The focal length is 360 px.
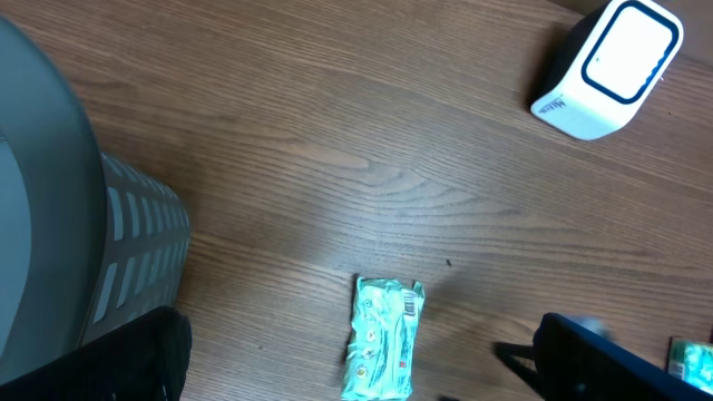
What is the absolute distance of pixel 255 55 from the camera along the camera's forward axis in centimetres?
38.2

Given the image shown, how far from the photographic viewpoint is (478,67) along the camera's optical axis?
1.380 ft

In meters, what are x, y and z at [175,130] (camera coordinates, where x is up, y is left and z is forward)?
(0.072, 0.187, 0.367)

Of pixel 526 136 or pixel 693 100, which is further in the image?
pixel 693 100

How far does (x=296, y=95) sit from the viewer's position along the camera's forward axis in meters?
0.388

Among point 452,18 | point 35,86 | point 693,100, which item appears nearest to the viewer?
point 35,86

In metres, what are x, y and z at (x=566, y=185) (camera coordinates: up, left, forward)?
(0.019, -0.251, 0.434)

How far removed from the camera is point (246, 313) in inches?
14.66

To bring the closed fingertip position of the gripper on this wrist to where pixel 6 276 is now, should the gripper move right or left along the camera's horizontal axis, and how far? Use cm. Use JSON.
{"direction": "left", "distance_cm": 15.2}

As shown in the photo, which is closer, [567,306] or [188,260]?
[188,260]

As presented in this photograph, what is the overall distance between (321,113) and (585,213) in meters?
0.338

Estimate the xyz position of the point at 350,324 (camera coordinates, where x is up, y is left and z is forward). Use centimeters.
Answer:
(-13.2, 0.9, 38.7)

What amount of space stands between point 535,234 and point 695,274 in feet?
0.759

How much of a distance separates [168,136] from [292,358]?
0.262m

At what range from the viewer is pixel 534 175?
42.7 cm

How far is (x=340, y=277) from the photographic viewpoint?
15.27 inches

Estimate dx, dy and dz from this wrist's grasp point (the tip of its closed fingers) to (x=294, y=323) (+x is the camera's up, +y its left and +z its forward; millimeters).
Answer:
(-95, 66, 284)

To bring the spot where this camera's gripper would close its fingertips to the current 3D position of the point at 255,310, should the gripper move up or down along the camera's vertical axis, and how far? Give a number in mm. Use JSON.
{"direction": "down", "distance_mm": 79}

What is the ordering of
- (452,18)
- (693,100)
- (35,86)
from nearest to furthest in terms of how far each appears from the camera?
(35,86)
(452,18)
(693,100)

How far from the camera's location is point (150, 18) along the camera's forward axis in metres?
0.368

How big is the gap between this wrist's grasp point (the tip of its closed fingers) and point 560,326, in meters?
0.050

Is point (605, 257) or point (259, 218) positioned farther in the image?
point (605, 257)

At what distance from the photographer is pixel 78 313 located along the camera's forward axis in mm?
107

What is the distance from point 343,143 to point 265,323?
0.207 meters

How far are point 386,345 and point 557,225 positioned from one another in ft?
0.818

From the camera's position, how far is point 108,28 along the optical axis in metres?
0.361

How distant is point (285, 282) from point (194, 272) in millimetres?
92
